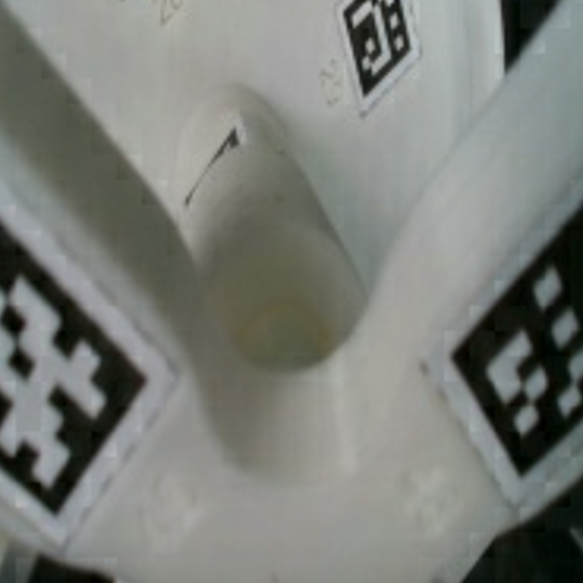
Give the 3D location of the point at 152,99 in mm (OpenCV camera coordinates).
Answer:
(-47, -37, 169)

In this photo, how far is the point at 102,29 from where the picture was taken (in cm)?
16.5

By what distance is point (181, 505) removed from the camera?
0.067m

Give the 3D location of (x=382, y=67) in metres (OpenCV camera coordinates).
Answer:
(0.034, -0.047, 0.187)

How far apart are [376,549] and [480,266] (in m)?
0.031

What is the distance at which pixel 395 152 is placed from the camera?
0.187 metres

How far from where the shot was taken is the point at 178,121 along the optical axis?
16.6cm

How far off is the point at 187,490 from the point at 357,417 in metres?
0.024

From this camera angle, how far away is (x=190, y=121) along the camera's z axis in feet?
0.538

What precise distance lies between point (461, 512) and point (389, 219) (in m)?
0.128

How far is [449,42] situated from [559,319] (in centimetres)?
14.5

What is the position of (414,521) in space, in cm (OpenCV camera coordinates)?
(1.7, 1.8, 7.0)

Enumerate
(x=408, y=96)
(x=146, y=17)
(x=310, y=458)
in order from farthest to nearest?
1. (x=408, y=96)
2. (x=146, y=17)
3. (x=310, y=458)

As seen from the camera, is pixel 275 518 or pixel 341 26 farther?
pixel 341 26

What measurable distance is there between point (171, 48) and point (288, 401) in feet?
0.400

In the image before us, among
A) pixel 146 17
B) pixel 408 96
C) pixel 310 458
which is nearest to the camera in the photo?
pixel 310 458

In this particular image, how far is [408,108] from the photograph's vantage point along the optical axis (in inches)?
7.40

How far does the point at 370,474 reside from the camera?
6.7 centimetres

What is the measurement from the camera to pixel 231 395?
7.1 centimetres

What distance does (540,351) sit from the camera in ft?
0.198

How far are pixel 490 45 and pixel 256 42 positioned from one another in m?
0.087

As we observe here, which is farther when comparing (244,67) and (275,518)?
(244,67)
